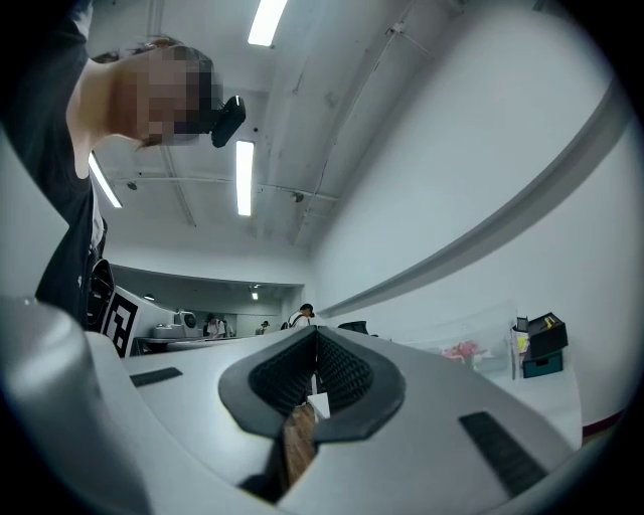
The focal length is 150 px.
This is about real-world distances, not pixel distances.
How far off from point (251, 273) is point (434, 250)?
315.8cm

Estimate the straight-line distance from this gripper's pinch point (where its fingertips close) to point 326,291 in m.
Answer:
2.64

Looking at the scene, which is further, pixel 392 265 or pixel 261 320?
pixel 261 320

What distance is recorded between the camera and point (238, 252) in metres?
3.17

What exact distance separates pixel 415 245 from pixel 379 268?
17.90 inches

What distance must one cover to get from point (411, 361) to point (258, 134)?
2552mm

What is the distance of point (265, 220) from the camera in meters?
2.96

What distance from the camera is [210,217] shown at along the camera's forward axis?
2.96m

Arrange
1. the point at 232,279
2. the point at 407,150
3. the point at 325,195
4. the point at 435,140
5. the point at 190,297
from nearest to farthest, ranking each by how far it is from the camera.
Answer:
the point at 435,140 < the point at 407,150 < the point at 325,195 < the point at 232,279 < the point at 190,297

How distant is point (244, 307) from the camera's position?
185.73 inches

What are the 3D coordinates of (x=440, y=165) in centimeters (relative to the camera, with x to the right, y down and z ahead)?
(91.2, -66.3, 85.3)

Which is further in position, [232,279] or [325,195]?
[232,279]

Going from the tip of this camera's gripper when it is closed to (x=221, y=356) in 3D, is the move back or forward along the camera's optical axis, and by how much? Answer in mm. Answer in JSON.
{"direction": "back", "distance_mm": 50}

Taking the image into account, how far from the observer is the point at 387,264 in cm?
136.9

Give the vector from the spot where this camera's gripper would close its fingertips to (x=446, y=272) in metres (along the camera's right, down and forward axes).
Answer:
(0.981, 0.081, 0.841)

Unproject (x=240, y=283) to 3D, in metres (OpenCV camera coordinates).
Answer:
(-1.651, 0.620, 3.045)

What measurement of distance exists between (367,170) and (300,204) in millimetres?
1432

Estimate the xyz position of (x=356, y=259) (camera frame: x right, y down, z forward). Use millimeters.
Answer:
(489, 58, 1873)

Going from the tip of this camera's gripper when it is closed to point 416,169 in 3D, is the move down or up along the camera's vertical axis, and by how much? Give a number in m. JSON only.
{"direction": "up", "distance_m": 0.783}

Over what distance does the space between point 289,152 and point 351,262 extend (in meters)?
1.80

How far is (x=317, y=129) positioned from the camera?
168.1 cm

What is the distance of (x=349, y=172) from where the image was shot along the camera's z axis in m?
2.09

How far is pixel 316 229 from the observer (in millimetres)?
3244

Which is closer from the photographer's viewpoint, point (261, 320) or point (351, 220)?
point (351, 220)

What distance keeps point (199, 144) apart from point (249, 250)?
228.3cm

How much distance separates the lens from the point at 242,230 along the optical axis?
11.111 feet

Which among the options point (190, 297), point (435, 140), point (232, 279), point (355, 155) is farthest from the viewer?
point (190, 297)
